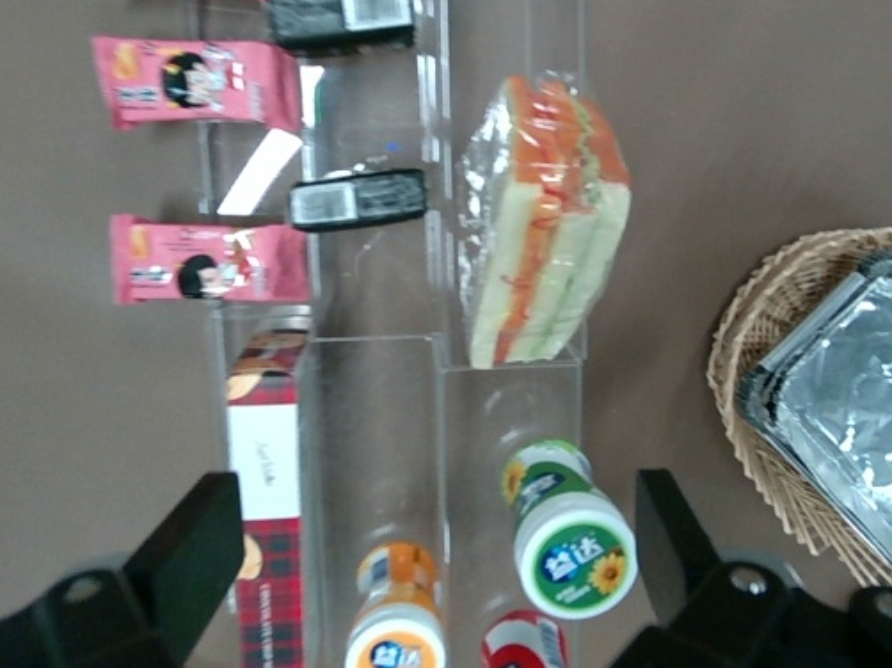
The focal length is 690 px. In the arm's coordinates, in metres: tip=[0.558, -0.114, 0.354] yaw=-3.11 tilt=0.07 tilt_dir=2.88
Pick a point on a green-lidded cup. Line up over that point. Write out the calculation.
Green-lidded cup: at (574, 544)
Spot straight below the gripper: (444, 245)
Offset right in the image: about 0.055 m
Offset up in the image: about -0.103 m
Image right, in the arm's axes = (cos(yaw), sin(yaw)) = (cos(-3.11), sin(-3.11)) = (-1.000, -0.032)
Image up, in the arm's axes = (-sin(yaw), cos(yaw)) = (0.032, -1.000)
Move = offset right * image right + offset up * image up = 0.055 * (-1.000, -0.032) + (-0.103) * (0.032, -1.000) = (-0.058, 0.101) m
Target = tip + move = (0.558, -0.114) + (-0.058, 0.101) = (0.500, -0.013) m
Length of the move = sqrt((-0.058)^2 + 0.101^2) = 0.116 m
Lined up already (within 0.02 m)? 0.116 >= 0.02, so no
